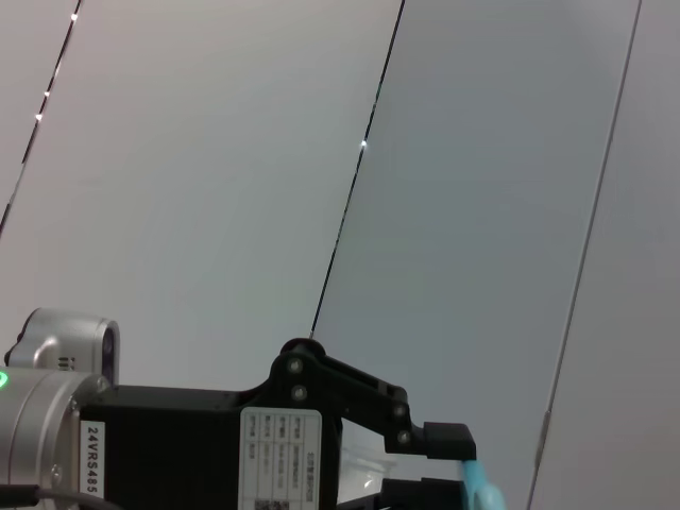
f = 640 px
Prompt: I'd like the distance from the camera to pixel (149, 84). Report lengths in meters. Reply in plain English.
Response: Roughly 0.762 metres from the viewpoint.

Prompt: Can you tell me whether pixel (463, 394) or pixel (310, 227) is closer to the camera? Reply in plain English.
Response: Pixel (463, 394) is closer to the camera.

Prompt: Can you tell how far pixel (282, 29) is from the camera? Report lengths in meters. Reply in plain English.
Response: About 0.848 metres.

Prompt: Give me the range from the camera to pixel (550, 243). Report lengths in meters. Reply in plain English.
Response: Pixel (550, 243) sits about 0.615 metres away.

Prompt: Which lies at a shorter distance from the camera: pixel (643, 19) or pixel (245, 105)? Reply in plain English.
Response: Pixel (643, 19) sits closer.

